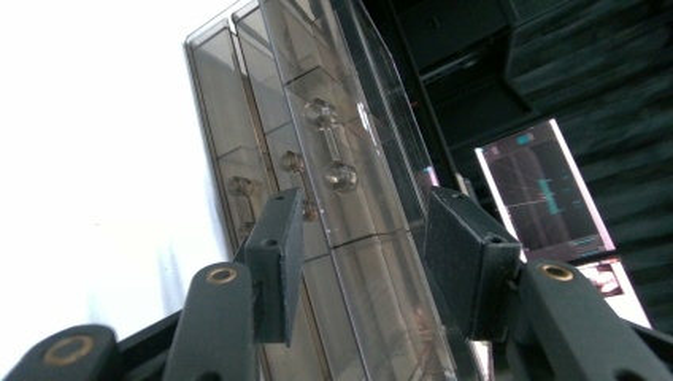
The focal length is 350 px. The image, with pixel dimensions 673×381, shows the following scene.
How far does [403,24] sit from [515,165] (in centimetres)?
76.9

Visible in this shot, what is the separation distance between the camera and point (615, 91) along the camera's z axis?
1.598 meters

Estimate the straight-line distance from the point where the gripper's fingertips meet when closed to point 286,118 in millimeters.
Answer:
84

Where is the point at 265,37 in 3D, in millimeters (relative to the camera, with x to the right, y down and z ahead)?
(-38, -83, 186)

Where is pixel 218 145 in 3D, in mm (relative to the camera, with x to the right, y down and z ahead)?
(-67, -26, 197)

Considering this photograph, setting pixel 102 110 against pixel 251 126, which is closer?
pixel 102 110

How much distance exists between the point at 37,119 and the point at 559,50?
211.1cm

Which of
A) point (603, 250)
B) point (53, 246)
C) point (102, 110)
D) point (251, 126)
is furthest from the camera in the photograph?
point (603, 250)

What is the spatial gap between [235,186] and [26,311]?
3.93 inches

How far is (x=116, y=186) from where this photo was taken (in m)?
0.142

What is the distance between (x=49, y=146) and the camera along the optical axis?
0.124 m

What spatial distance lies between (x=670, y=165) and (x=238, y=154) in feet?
6.548

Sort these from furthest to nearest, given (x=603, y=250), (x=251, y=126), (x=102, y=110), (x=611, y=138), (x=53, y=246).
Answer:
1. (x=611, y=138)
2. (x=603, y=250)
3. (x=251, y=126)
4. (x=102, y=110)
5. (x=53, y=246)

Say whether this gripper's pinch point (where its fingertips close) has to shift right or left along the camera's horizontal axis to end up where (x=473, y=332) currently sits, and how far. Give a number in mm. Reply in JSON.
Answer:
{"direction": "right", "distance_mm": 22}

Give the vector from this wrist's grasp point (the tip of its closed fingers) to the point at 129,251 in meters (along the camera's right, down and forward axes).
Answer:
(-0.091, 0.018, 0.024)

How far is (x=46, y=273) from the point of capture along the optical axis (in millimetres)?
110

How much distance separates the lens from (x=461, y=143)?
1.473 m

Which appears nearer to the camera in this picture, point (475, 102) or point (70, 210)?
point (70, 210)

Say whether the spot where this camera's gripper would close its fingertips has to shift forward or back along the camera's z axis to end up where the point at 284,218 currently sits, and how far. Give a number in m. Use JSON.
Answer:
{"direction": "back", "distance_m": 0.030}

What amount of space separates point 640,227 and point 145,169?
6.464 feet

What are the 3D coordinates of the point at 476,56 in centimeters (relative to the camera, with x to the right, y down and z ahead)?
(64.8, -61.6, 157.9)

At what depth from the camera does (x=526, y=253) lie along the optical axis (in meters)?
1.389

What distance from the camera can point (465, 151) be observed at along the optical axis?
149.3 cm

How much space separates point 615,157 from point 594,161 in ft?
0.260

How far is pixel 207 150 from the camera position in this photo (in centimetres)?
19.8

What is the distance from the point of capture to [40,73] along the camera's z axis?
13.0cm

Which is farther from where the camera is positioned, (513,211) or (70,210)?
(513,211)
